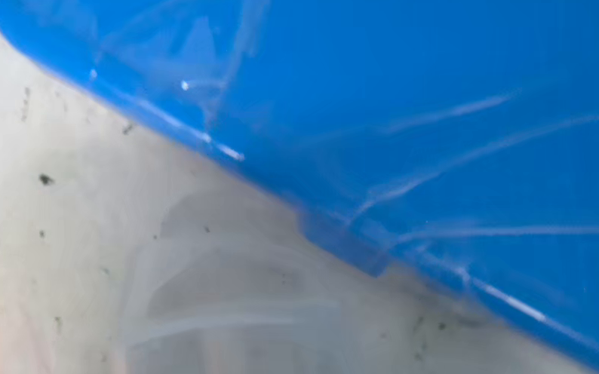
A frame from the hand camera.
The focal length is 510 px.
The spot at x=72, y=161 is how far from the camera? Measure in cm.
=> I'd estimate 9.4cm.
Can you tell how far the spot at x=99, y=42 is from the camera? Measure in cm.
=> 8.0cm or so.
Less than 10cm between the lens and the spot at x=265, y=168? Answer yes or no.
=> yes
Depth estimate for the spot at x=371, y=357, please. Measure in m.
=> It's 0.093m away.
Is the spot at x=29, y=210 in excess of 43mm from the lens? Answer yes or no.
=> yes
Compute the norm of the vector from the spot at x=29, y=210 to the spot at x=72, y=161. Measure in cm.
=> It comes to 1.2cm.
